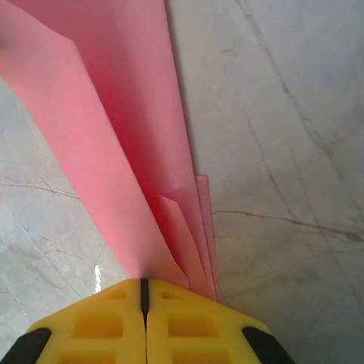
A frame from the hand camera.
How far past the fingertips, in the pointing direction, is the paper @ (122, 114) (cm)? 0.7
